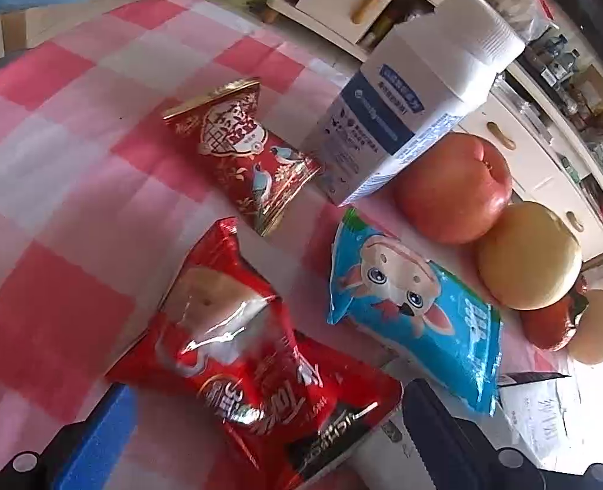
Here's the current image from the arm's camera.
1. What's the camera-distance offset of point (287, 153) beyond point (259, 295)? No need to be exact.
2in
